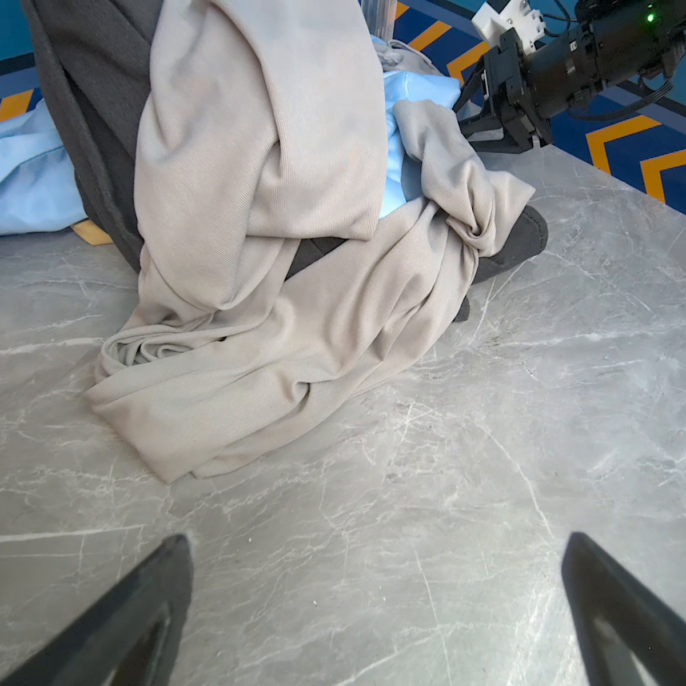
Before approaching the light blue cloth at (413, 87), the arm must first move 38 millimetres to the right and 124 millimetres up.
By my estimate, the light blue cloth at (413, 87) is 384 millimetres from the camera.
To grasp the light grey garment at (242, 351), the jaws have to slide left.
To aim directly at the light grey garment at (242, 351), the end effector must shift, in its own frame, down.
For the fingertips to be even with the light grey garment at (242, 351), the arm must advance 189 millimetres.
